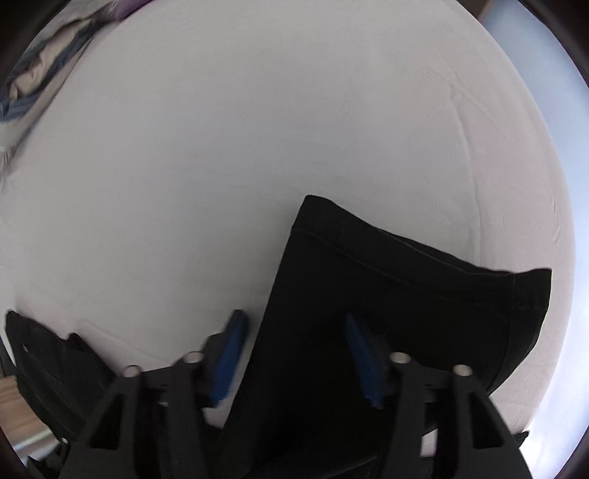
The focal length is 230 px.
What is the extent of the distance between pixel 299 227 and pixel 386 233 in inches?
1.90

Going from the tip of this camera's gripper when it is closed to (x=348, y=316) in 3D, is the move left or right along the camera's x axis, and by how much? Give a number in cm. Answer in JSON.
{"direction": "right", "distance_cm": 2.7}

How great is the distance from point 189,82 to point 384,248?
0.649 feet

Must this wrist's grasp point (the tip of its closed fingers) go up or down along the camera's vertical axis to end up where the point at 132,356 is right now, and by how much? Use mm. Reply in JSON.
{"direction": "down", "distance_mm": 35}

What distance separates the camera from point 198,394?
2.38 inches

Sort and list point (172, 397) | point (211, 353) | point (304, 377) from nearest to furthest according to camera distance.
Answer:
point (172, 397), point (211, 353), point (304, 377)

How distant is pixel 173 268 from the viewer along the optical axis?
120 mm

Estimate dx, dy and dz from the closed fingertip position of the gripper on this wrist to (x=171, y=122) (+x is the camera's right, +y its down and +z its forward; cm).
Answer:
(-9.3, -13.7, 0.0)

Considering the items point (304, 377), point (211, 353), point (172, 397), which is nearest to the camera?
point (172, 397)

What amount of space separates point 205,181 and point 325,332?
11.0 centimetres

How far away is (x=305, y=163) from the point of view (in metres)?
0.121

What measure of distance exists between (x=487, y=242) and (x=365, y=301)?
0.104 m

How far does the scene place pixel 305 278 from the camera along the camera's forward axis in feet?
0.384

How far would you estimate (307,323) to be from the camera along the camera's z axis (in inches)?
4.57

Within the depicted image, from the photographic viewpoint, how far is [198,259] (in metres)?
0.119

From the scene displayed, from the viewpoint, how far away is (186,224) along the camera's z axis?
121mm

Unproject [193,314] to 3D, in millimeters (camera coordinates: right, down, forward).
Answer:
(-57, 33, 117)

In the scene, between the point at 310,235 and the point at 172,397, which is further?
the point at 310,235

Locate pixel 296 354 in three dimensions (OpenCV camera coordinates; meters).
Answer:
(0.001, 0.052, 0.114)

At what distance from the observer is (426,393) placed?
0.056 metres

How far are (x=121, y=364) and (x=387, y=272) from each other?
0.197m

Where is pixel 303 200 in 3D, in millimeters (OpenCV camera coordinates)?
(5, -30, 120)

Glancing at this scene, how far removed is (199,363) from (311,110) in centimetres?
15.0

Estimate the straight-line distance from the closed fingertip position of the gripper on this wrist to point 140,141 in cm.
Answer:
17.5

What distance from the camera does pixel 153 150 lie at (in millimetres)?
128

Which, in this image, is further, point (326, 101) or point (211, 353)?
point (326, 101)

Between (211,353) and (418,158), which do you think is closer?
(211,353)
